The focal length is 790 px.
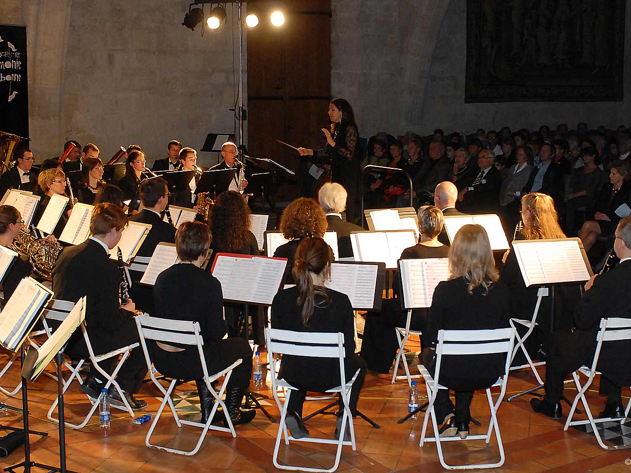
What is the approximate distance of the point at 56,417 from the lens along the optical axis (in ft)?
17.0

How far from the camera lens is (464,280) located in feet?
14.7

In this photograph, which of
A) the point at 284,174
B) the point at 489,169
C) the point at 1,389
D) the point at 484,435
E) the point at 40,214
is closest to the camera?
the point at 484,435

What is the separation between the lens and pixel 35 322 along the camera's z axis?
3658mm

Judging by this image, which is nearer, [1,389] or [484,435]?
[484,435]

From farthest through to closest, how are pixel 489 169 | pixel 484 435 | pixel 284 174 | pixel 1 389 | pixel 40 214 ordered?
pixel 284 174 > pixel 489 169 > pixel 40 214 > pixel 1 389 > pixel 484 435

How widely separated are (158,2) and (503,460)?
10803mm

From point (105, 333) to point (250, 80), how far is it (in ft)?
30.8

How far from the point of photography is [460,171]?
10.7 metres

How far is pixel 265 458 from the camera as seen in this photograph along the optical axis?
14.9 feet

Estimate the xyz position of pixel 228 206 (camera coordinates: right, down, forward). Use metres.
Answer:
(-0.65, -0.22, 5.85)

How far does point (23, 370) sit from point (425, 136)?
42.8 ft

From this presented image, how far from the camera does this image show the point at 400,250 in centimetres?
605

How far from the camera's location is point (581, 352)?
4729mm

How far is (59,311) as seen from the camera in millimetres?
4921

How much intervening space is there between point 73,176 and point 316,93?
605 centimetres

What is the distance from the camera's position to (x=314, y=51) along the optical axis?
14221mm

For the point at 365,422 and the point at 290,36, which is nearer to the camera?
the point at 365,422

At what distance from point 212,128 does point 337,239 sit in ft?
25.6

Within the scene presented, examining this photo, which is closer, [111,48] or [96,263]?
[96,263]

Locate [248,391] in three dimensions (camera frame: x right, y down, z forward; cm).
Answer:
(-45, 103, 525)

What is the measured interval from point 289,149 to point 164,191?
7776 mm

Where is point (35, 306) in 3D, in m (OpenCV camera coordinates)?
(-1.29, 0.32, 3.65)
